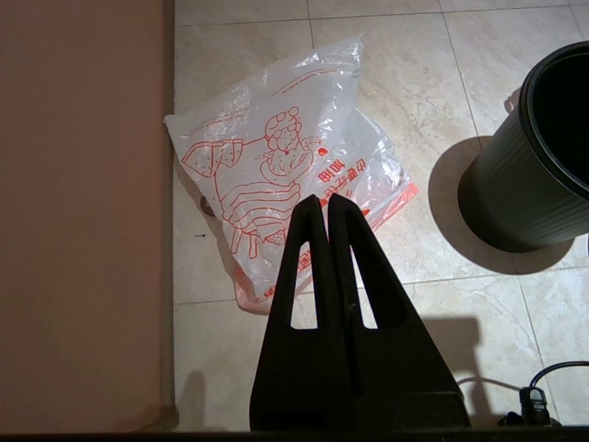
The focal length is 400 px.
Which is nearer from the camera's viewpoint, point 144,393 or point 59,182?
point 59,182

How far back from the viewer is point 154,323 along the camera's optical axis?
54.8 centimetres

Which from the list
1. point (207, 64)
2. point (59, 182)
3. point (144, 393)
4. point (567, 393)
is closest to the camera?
point (59, 182)

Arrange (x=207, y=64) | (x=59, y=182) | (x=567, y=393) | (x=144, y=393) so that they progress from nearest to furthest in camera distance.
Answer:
(x=59, y=182)
(x=144, y=393)
(x=567, y=393)
(x=207, y=64)

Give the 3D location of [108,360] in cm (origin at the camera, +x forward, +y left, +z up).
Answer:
(39.5, 18.9, -14.1)

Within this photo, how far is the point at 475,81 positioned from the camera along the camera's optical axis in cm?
85.0

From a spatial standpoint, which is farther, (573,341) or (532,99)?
(573,341)

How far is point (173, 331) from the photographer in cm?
63.1

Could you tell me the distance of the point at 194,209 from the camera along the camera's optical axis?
0.72 metres

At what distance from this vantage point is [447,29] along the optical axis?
0.90 m

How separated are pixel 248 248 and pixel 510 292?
46.9 centimetres

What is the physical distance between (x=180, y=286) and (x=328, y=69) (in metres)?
0.45

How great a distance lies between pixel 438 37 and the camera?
894mm

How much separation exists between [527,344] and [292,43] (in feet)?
2.46

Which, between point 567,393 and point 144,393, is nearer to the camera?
point 144,393

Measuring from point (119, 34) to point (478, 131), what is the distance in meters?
0.67

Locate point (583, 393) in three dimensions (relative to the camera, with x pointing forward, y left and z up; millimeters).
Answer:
(650, -470, -282)

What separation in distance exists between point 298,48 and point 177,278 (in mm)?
557

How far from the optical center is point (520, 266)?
71.8 cm

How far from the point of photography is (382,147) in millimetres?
735

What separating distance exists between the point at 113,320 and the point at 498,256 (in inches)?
25.18

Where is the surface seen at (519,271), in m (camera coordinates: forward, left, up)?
(0.715, -0.402, -0.091)

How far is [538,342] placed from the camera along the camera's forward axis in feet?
2.22
